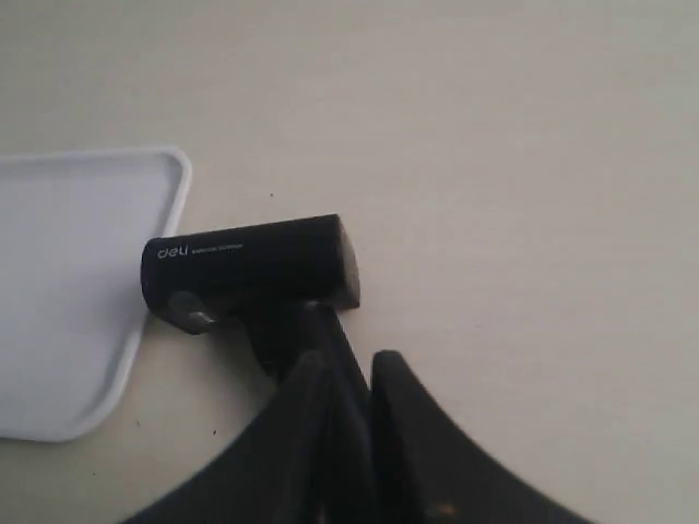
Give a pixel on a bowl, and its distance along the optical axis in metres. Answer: I can't answer that: there isn't a bowl in the photo.
